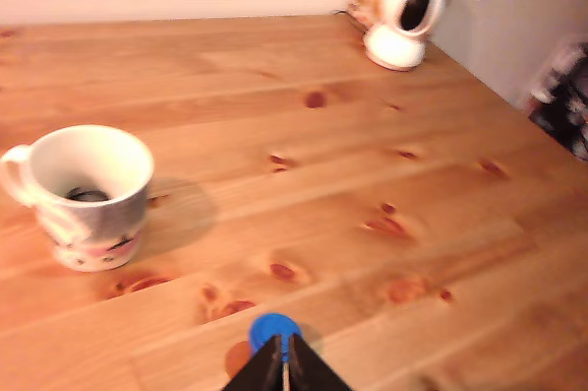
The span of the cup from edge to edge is 92 millimetres.
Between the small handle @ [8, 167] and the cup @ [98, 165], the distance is 61 millimetres.
